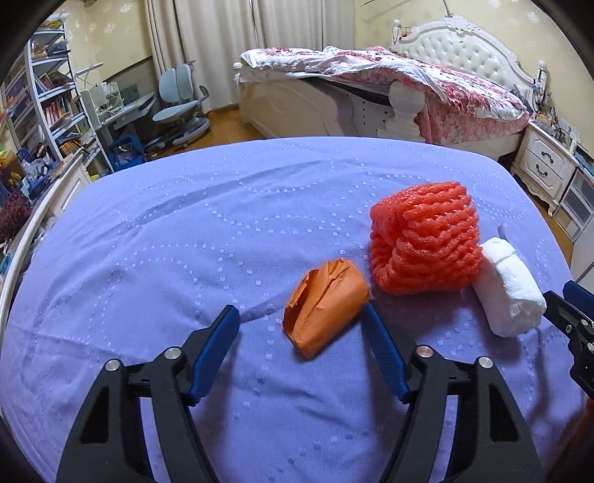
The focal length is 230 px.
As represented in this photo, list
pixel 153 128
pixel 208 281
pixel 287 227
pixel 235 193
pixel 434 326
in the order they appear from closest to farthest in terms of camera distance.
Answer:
pixel 434 326
pixel 208 281
pixel 287 227
pixel 235 193
pixel 153 128

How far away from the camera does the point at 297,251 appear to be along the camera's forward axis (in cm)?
15.4

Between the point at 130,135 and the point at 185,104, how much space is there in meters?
0.628

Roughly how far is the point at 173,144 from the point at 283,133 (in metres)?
1.150

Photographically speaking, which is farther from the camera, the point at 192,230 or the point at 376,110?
the point at 376,110

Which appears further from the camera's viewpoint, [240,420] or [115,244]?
[115,244]

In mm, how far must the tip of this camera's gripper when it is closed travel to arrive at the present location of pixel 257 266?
40

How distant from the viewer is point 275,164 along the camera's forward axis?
0.228 m

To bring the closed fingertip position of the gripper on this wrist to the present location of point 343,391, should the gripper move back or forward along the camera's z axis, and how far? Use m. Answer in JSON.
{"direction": "back", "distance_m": 0.034}

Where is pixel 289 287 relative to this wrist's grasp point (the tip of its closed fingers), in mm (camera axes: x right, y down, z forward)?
(-5, -12, 7)

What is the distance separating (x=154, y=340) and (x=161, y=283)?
1.75 inches

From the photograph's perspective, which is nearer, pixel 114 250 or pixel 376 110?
pixel 114 250

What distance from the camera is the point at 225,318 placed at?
10.0cm

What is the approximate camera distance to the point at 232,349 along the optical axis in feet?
0.376

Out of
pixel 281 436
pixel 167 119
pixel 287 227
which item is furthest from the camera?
pixel 167 119

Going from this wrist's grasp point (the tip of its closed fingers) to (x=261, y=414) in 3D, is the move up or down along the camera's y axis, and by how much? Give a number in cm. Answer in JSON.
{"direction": "down", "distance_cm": 4.7}

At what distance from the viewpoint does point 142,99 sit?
1.405 meters

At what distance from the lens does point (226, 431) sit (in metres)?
0.085

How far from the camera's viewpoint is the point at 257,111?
1.519 meters

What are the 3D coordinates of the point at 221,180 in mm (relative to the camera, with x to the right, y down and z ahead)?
(-80, -72, 220)

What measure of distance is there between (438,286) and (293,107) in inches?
44.44

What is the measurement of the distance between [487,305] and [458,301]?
0.068 ft

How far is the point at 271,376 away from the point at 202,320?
0.179 feet

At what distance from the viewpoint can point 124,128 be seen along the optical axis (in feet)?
5.104

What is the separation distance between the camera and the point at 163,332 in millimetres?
121

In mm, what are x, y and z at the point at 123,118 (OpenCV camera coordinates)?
(-1360, -1024, 1150)

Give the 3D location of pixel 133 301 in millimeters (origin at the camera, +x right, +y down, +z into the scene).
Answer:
(-125, 39, 135)
